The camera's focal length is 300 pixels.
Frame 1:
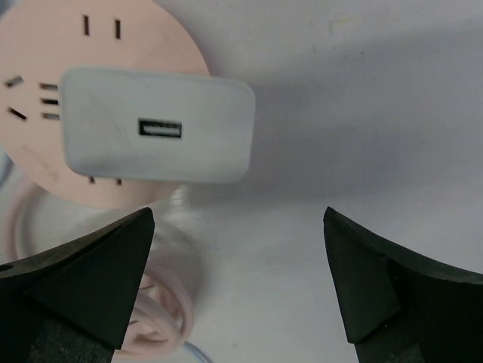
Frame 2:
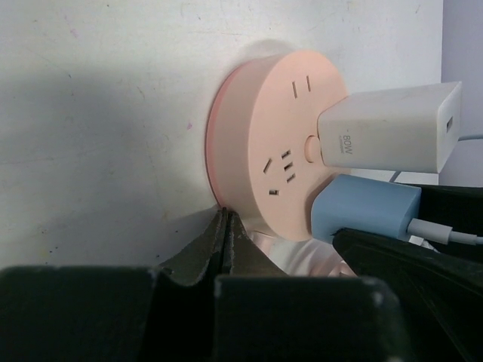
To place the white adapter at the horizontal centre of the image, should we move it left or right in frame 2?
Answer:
Left
